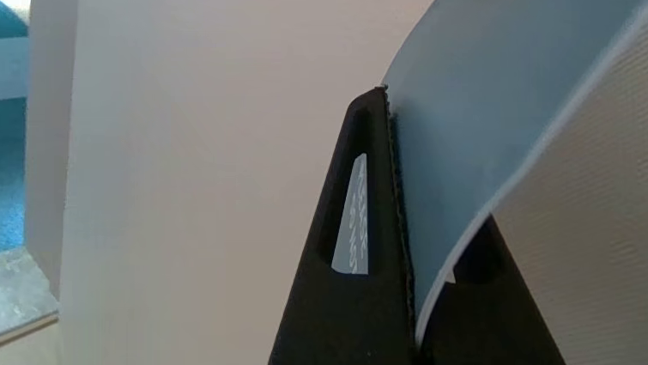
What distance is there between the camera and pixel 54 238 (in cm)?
113.6

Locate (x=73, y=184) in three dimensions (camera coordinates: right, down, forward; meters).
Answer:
(-0.403, 0.002, 0.901)

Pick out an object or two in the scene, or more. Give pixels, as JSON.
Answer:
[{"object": "sign", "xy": [517, 85]}]

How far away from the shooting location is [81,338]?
0.910 metres

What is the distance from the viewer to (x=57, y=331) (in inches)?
45.70

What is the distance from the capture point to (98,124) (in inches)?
28.40

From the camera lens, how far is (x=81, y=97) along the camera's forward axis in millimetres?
807

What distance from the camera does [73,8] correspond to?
0.844m

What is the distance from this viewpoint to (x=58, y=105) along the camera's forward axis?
97.2 cm

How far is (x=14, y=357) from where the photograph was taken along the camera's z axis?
1.100 meters
